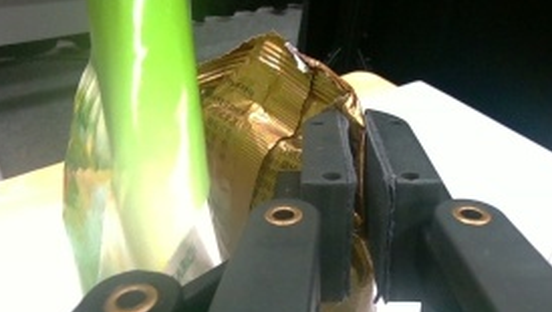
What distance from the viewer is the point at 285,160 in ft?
0.357

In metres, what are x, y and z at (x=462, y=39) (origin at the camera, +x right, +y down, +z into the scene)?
(0.492, -0.309, 1.110)

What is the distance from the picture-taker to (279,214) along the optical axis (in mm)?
79

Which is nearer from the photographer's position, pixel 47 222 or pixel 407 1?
pixel 47 222

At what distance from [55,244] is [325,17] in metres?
1.212

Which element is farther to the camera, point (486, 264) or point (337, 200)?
point (337, 200)

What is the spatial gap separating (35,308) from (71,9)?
1.514 m

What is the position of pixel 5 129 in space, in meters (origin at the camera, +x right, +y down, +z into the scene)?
(-0.863, -0.083, 1.498)

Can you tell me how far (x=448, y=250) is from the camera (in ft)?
0.217

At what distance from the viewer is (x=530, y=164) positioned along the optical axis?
41.0cm

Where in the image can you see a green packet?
(131,71)

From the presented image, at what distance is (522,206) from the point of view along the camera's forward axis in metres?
0.357

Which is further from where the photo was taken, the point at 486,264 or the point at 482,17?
the point at 482,17

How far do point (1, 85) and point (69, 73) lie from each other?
232 mm

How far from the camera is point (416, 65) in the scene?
49.88 inches

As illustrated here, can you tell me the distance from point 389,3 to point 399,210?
1.332m

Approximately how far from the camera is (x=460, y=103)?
0.495m

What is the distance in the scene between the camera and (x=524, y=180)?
0.387 m

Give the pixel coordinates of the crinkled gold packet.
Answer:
(262, 91)
